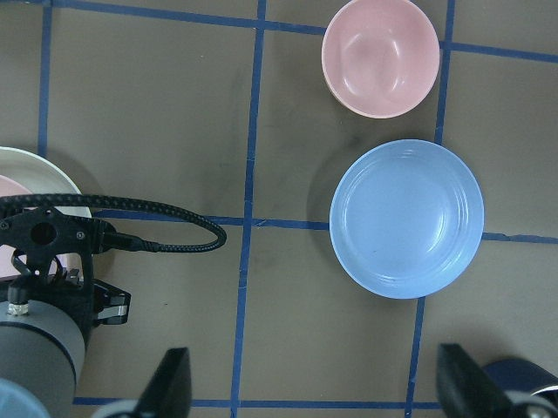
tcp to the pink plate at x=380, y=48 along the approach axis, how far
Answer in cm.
36.3 cm

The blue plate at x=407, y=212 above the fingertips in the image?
Yes

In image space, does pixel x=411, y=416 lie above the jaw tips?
No

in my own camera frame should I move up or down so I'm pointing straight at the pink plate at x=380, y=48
Up

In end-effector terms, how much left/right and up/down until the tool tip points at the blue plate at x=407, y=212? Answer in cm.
Right by 15.1 cm / up by 1.2 cm

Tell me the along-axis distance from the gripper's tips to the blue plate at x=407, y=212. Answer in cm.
36.9 cm

